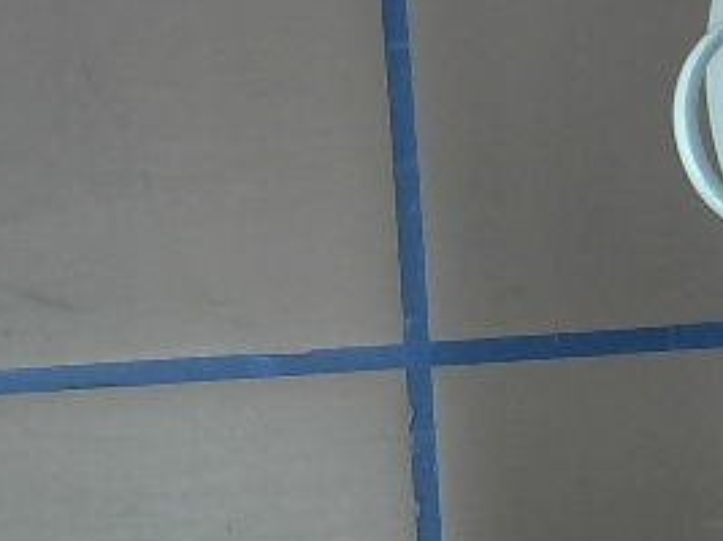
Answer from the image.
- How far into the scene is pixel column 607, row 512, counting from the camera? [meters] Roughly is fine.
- 0.49 m
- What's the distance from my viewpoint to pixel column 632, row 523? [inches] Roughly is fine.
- 19 in
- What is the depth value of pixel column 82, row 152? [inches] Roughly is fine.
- 20 in
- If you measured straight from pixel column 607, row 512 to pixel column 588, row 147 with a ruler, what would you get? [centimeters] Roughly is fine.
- 14 cm
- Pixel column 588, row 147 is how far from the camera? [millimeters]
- 486 mm
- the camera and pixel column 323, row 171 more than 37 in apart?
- no
